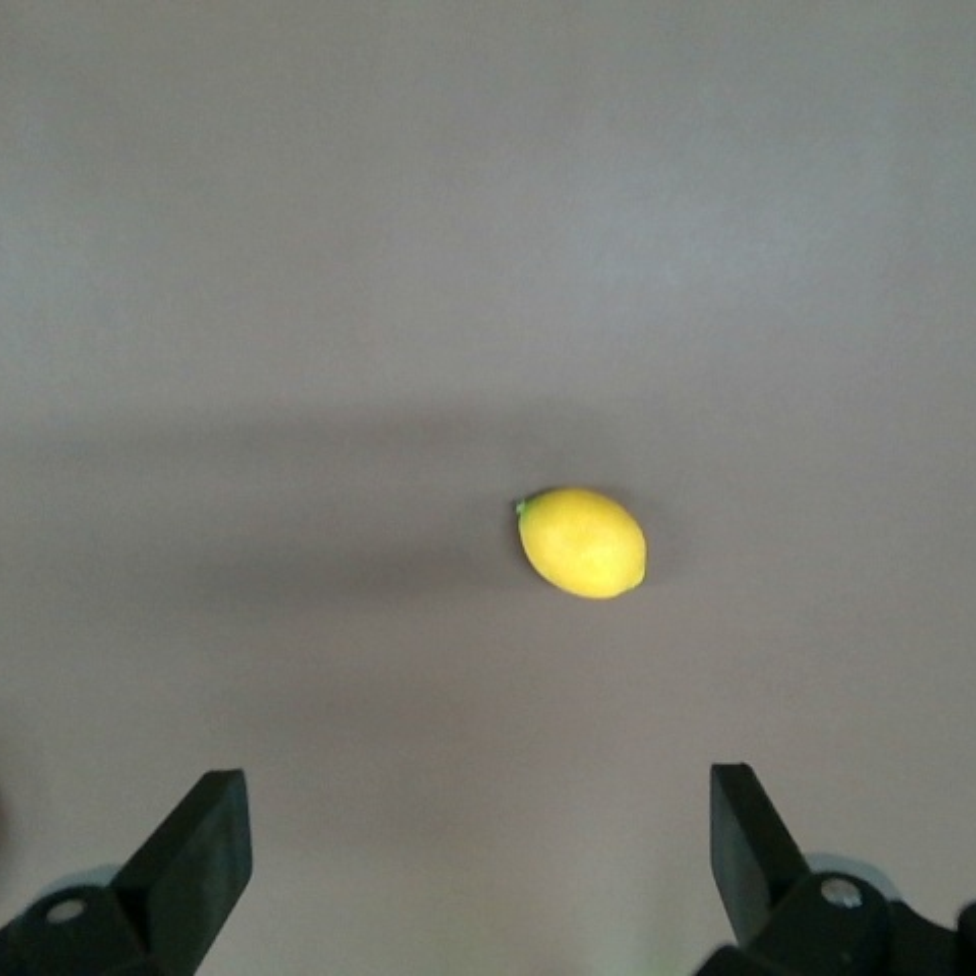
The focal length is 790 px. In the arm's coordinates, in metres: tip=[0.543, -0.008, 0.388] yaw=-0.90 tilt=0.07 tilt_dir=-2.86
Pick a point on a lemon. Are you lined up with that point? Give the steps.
Lemon: at (584, 543)
Where the gripper would land: (527, 476)
Error right in the image ≈ 0.037 m
Error up in the image ≈ -0.035 m
Image right, in the arm's axes = (cos(yaw), sin(yaw)) = (cos(-0.90), sin(-0.90)) = (0.622, -0.783)
Image up, in the arm's axes = (-sin(yaw), cos(yaw)) = (0.783, 0.622)
Move = error right × image right + error up × image up = 0.037 × (0.622, -0.783) + (-0.035) × (0.783, 0.622) = (-0.004, -0.051) m
Goal = tip + move = (0.543, -0.008) + (-0.004, -0.051) = (0.539, -0.059) m
Length of the move = √((-0.004)² + (-0.051)²) = 0.051 m
Lined up (within 0.02 m)? 0.051 ≥ 0.02, so no
